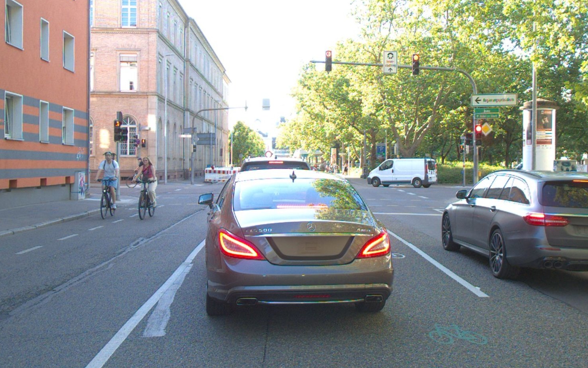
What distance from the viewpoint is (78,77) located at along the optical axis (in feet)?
85.2

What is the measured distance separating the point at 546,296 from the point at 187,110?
50.8 meters

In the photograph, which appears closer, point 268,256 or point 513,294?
point 268,256

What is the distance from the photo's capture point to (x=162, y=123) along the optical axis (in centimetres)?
4659

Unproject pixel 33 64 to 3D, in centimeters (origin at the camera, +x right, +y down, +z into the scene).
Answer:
(-866, -376, 2119)

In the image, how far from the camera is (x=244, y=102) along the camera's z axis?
47644mm

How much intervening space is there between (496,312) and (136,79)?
40434mm

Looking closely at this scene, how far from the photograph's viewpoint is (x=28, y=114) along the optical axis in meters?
20.9

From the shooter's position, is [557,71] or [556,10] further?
[557,71]

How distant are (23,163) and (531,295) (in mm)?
17262

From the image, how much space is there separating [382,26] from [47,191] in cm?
3340

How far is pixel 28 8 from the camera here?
2071 centimetres

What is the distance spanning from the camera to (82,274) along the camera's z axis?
9.31 metres

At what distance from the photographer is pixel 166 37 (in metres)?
48.0

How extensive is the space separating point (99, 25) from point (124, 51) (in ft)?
7.80

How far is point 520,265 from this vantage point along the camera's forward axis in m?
8.46

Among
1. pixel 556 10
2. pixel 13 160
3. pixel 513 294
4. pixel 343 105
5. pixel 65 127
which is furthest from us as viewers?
pixel 343 105

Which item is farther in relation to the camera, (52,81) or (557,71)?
(557,71)

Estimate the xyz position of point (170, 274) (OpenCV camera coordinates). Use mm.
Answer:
(-1759, 1218, 9134)

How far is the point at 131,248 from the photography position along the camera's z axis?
39.2ft

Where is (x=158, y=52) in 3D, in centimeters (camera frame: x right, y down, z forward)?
(-945, -867, 4429)

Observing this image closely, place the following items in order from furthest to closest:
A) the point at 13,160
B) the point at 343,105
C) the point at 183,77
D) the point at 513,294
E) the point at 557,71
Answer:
the point at 343,105
the point at 183,77
the point at 557,71
the point at 13,160
the point at 513,294

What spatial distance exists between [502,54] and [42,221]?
40.2 m
